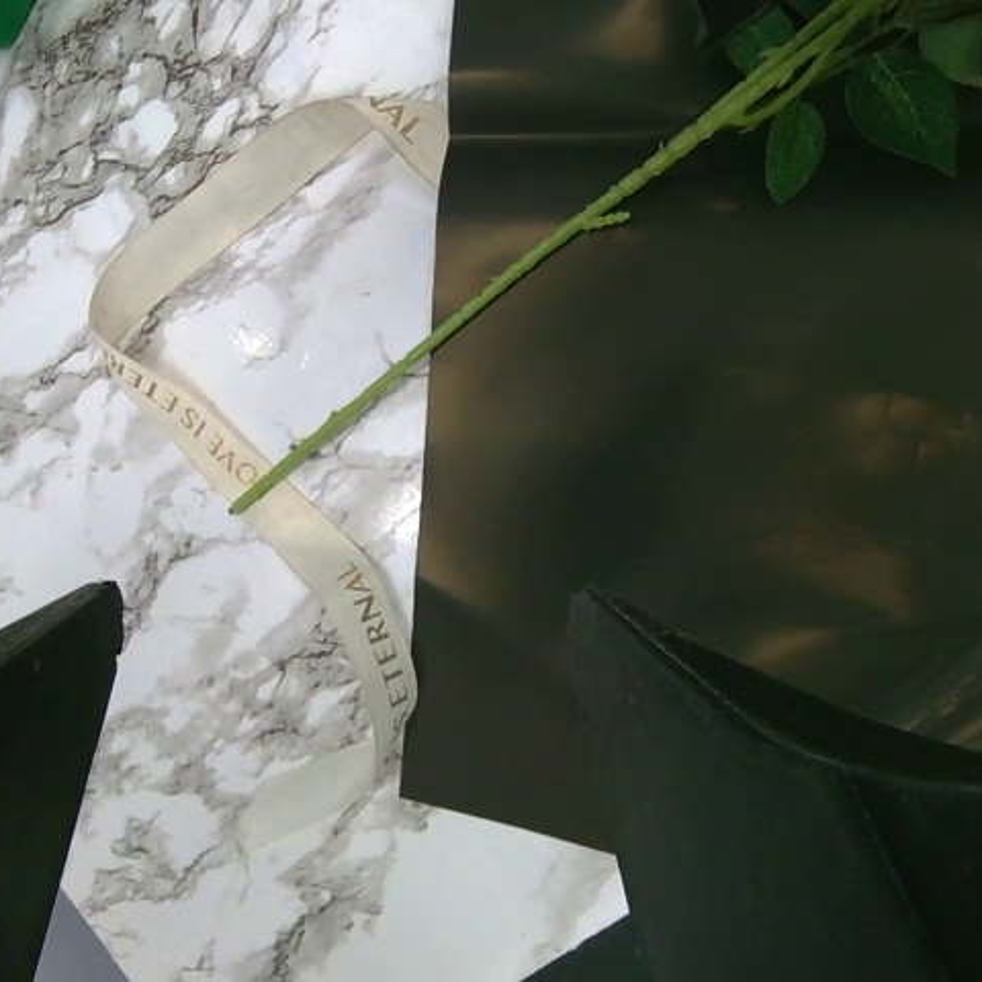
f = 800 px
How deep is the thin stem located at x=813, y=41 relative to the fingertips, in the gripper's pointing direction? 16.9 centimetres
How far ahead along the tool axis is the cream ribbon from the TCP? 22.2 centimetres
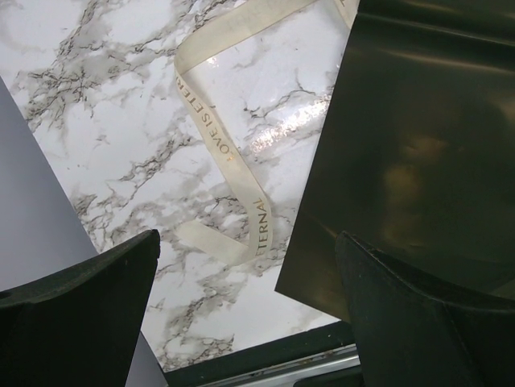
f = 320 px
How deep is the cream ribbon relative to the fingertips, in the gripper's pointing direction? 21.1 centimetres
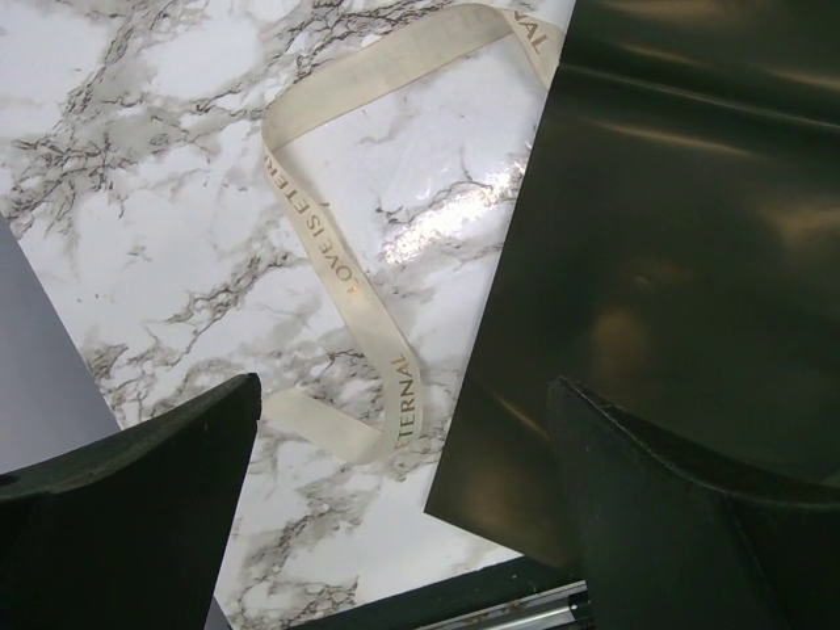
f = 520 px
How deep is the cream ribbon relative to the fingertips, in the gripper's pointing direction? 20.1 centimetres
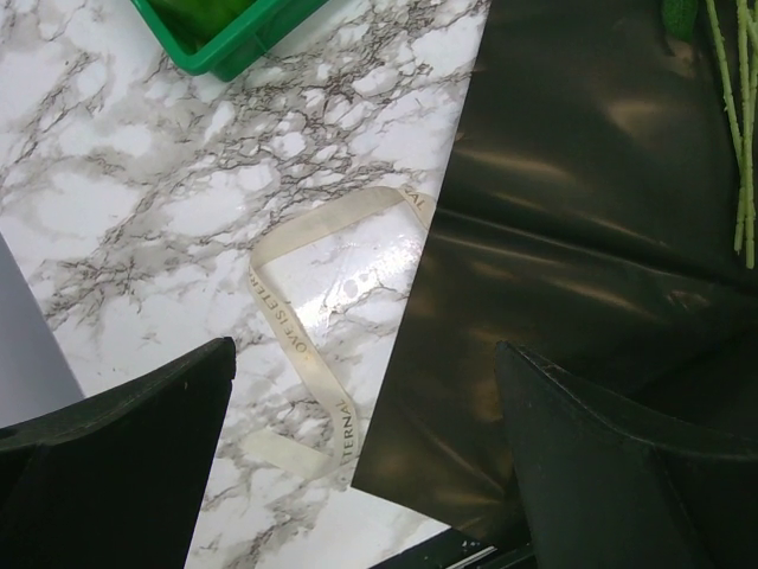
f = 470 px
How deep is the cream ribbon relative to the fingertips, in the gripper's pointing direction? 6.9 centimetres
